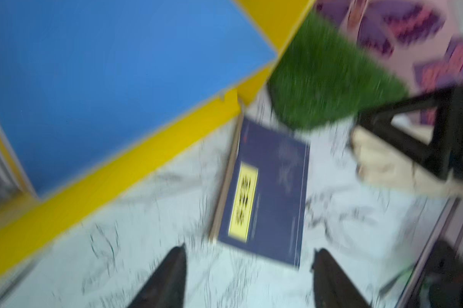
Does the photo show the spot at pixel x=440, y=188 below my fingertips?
no
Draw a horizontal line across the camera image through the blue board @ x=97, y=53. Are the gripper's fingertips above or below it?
below
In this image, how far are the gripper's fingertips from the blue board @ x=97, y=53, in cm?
~25.0 cm
